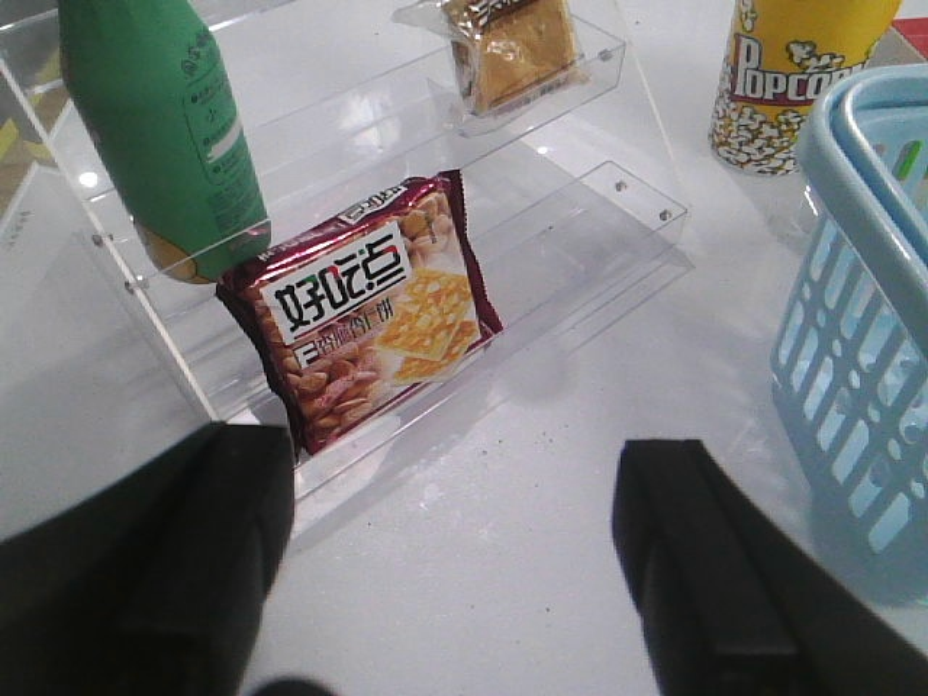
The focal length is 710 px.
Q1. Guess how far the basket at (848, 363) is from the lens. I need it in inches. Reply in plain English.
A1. Along the camera's viewing axis, the basket at (848, 363) is 13.6 in out.

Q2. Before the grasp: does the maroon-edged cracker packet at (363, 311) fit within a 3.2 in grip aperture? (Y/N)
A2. N

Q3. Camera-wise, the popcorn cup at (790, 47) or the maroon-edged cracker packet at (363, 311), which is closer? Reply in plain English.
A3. Of the popcorn cup at (790, 47) and the maroon-edged cracker packet at (363, 311), the one in front from the camera's view is the maroon-edged cracker packet.

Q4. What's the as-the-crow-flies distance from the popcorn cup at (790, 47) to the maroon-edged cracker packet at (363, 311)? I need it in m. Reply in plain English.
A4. From the popcorn cup at (790, 47) to the maroon-edged cracker packet at (363, 311) it is 0.353 m.

